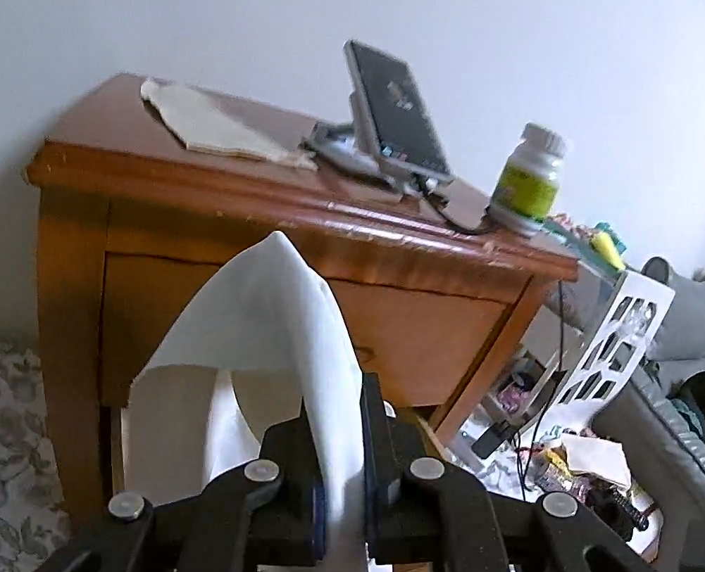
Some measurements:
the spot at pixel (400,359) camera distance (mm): 410
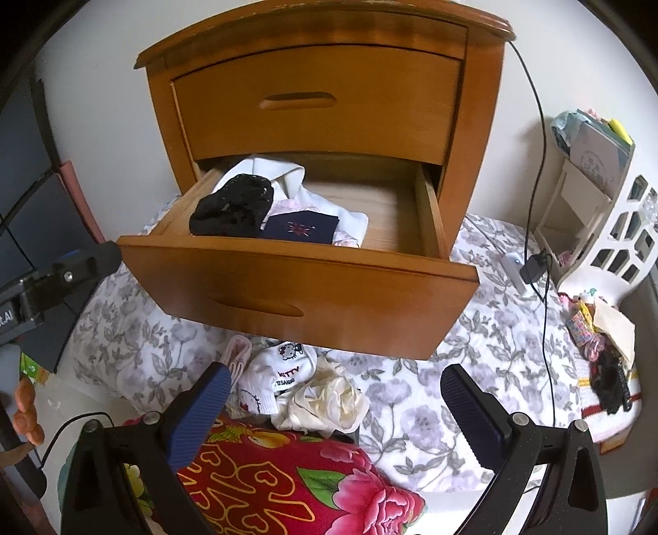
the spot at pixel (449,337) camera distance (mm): 420
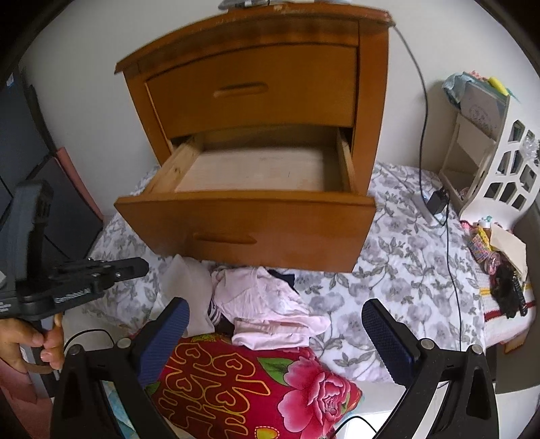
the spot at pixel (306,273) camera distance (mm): 444
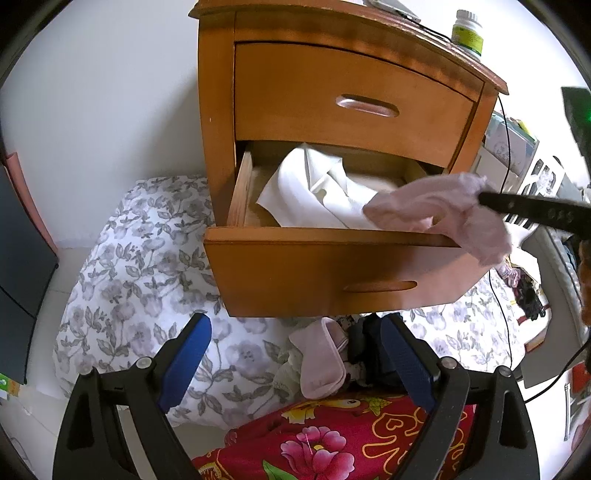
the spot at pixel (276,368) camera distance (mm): 351
